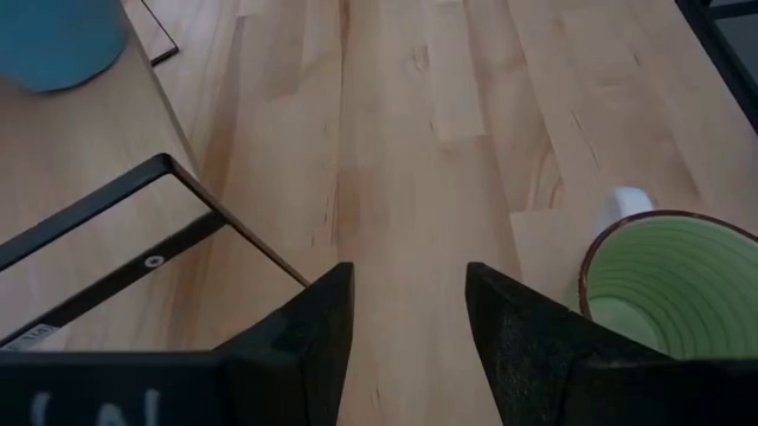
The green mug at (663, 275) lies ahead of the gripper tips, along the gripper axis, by 86 mm.
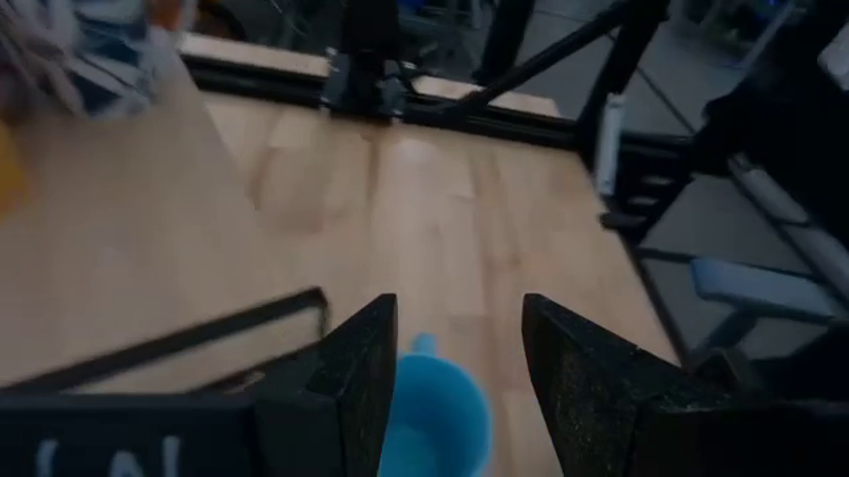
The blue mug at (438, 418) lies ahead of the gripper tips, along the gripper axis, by 148 mm.
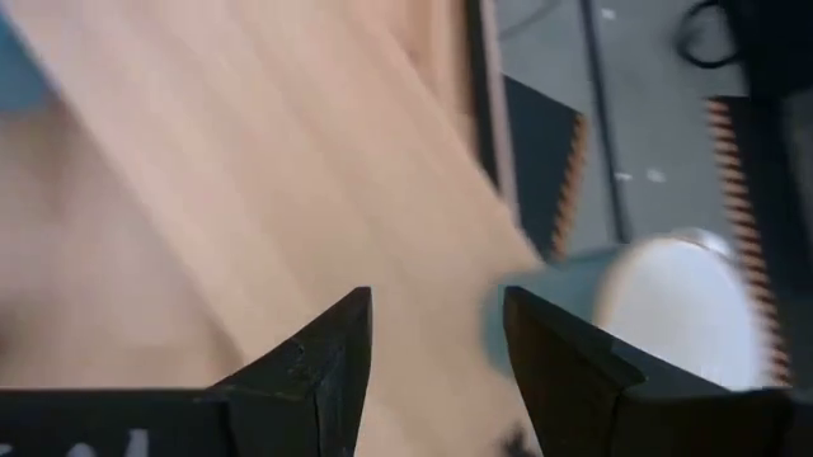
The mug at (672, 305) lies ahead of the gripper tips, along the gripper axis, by 78 mm.
